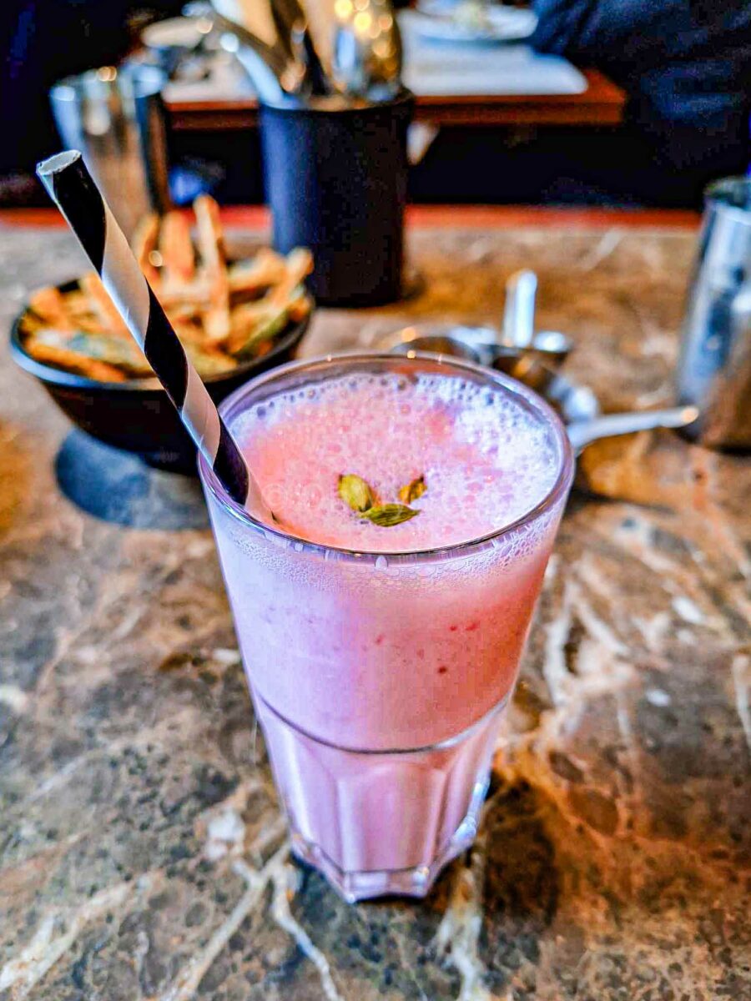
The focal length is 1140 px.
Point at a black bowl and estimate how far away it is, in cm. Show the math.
Location: (139, 399)
Opposite edges: (16, 362), (289, 356)
Size in pixels = √((289 − 16)² + (362 − 356)²) = 273 px
True size ≈ 10.4 cm
Distance from the camera = focal length × true size ÷ size in pixels = 1140 × 10.4 ÷ 273 = 43.4 cm
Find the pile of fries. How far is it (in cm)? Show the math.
Location: (185, 295)
Opposite edges: (23, 337), (309, 271)
Size in pixels = √((309 − 23)² + (337 − 271)²) = 294 px
True size ≈ 12.5 cm
Distance from the camera = focal length × true size ÷ size in pixels = 1140 × 12.5 ÷ 294 = 48.5 cm
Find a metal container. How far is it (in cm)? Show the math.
Location: (340, 192)
Opposite edges: (320, 98), (362, 304)
Size in pixels = √((362 − 320)² + (304 − 98)²) = 210 px
True size ≈ 10.6 cm
Distance from the camera = focal length × true size ÷ size in pixels = 1140 × 10.6 ÷ 210 = 57.5 cm
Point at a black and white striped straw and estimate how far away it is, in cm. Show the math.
Location: (147, 320)
Opposite edges: (54, 158), (267, 515)
Size in pixels = √((267 − 54)² + (515 − 158)²) = 416 px
True size ≈ 10.3 cm
Distance from the camera = focal length × true size ÷ size in pixels = 1140 × 10.3 ÷ 416 = 28.2 cm
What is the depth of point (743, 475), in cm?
48.4
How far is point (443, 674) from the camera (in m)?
0.31
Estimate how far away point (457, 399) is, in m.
0.35
